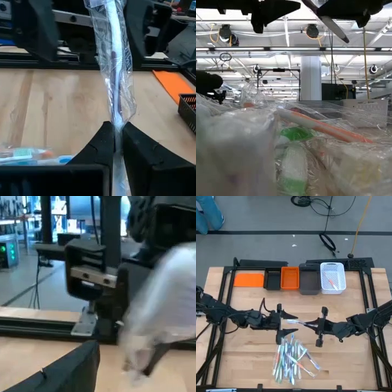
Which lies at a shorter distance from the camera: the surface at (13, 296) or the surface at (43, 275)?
The surface at (13, 296).

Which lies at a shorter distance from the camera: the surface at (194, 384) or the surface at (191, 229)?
The surface at (191, 229).

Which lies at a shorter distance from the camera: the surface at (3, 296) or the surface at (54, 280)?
The surface at (3, 296).

